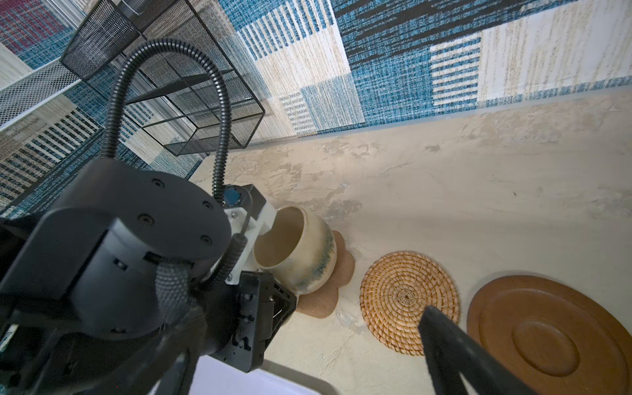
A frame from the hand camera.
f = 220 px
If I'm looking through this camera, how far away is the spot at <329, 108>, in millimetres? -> about 527 mm
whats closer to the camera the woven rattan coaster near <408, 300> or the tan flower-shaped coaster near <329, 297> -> the woven rattan coaster
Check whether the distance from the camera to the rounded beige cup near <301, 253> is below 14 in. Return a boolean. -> true
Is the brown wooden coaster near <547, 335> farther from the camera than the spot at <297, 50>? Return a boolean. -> false
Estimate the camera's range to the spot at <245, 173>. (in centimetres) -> about 60.5 cm
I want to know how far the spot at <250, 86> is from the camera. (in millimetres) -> about 566 mm
